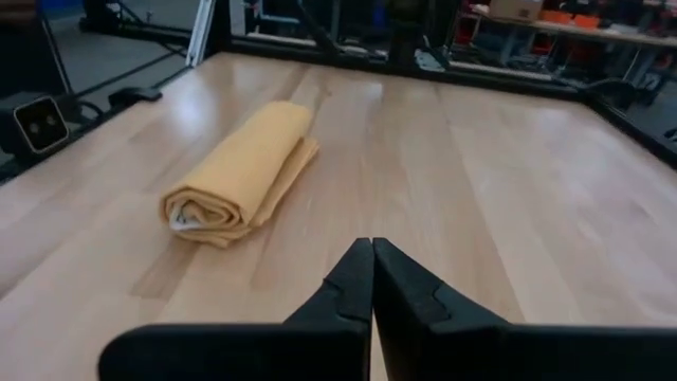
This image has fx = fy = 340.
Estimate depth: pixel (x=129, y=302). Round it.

21 cm.

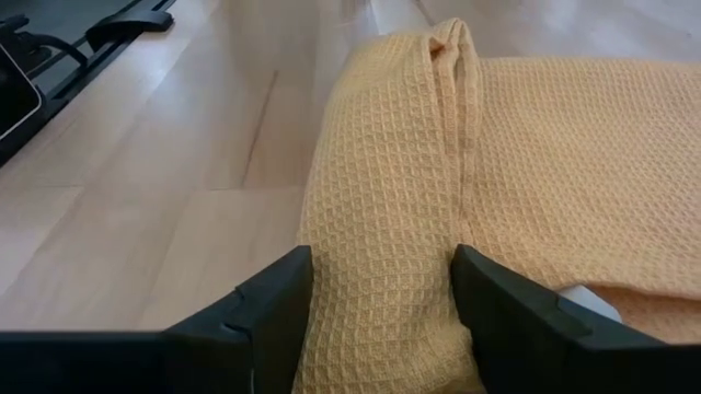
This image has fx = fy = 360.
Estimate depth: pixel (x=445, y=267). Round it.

11 cm.

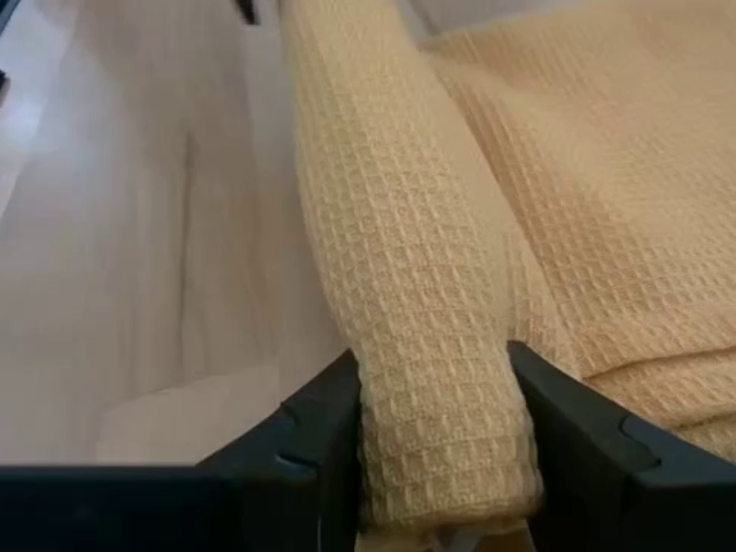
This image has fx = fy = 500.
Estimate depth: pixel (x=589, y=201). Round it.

12 cm.

